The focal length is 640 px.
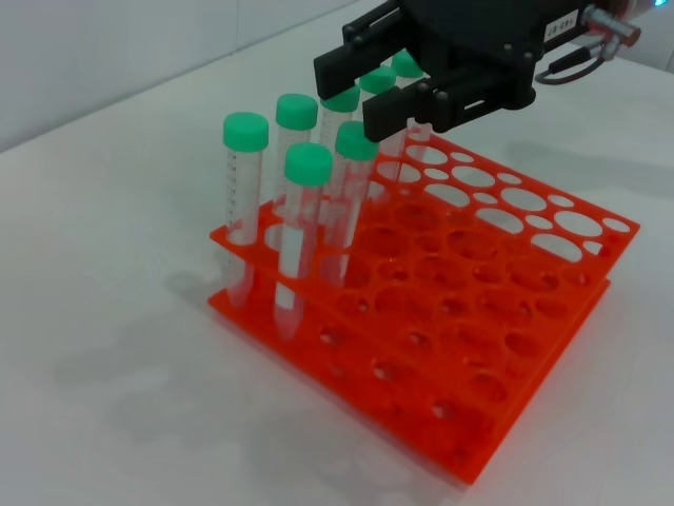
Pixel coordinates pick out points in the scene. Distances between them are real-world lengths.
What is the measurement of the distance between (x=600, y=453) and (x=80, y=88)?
0.434 m

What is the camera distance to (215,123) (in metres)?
0.501

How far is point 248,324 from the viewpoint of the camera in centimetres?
32.2

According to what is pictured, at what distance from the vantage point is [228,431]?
0.905ft

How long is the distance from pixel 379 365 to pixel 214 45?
429 mm

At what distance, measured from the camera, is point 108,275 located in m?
0.342

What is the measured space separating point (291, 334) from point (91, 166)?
0.658ft

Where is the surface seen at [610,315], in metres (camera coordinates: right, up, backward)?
(0.165, -0.035, -0.381)

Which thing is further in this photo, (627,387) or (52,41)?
(52,41)

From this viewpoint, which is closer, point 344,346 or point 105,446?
point 105,446

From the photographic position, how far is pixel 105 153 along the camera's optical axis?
440 millimetres

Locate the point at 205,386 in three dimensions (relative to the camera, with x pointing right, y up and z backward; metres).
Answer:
(-0.057, -0.060, -0.293)

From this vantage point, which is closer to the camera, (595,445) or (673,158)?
(595,445)

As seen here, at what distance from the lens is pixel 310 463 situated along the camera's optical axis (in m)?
0.269

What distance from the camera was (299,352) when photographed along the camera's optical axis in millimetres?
313

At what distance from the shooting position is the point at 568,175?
0.524m

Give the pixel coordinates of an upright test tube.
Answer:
(348, 200)

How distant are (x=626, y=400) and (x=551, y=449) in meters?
0.061
